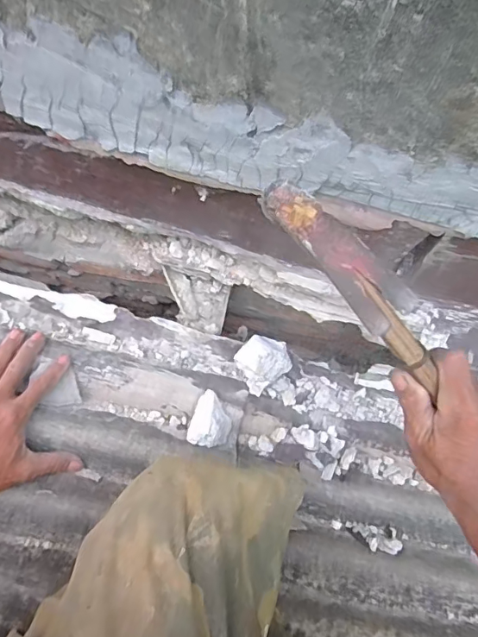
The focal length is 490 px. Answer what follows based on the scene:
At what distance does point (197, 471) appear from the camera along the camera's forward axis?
43.4cm

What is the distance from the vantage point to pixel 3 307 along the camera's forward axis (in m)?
0.565

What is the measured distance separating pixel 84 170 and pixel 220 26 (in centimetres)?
23.0

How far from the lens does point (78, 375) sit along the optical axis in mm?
558

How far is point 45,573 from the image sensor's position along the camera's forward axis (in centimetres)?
49.5

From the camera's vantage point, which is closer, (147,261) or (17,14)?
(17,14)

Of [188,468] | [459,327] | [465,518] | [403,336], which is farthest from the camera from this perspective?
[459,327]

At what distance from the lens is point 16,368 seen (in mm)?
523

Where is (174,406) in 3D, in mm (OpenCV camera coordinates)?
(-76, 104, 584)

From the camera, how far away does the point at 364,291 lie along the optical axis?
9.85 inches

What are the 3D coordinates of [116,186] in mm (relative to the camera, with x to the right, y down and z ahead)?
(-132, -143, 530)

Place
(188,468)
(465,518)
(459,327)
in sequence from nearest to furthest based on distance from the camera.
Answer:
1. (465,518)
2. (188,468)
3. (459,327)

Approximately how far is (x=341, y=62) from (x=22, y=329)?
0.430 metres

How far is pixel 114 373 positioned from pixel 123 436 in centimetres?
7.2

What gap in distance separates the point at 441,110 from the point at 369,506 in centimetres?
44.9

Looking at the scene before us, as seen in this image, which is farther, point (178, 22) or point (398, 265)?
point (398, 265)

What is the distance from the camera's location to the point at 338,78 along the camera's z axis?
352 millimetres

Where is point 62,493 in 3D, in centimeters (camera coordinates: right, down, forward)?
(-18.6, 18.4, 52.0)

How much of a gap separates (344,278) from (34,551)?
17.64 inches

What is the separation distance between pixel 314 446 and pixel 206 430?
0.450ft

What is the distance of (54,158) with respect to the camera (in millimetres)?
503

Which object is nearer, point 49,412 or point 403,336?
point 403,336

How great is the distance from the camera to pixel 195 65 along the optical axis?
370 mm
